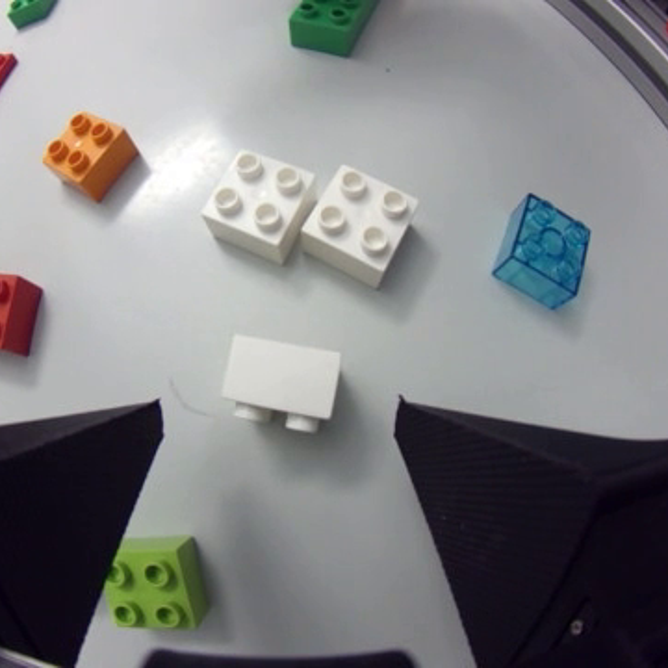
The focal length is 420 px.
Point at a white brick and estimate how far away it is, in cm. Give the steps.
Position in the image: (281, 379)
Edge pixels: (224, 373), (335, 395)
Apparent size = sqrt((335 - 224)**2 + (395 - 373)**2) = 113 px
Real size ~ 3.2 cm
Depth = focal length * real size / apparent size = 420 * 3.2 / 113 = 11.9 cm
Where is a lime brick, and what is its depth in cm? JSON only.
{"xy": [156, 585], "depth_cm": 11.0}
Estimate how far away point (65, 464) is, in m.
0.061
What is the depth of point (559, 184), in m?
0.156
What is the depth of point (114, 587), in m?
0.113
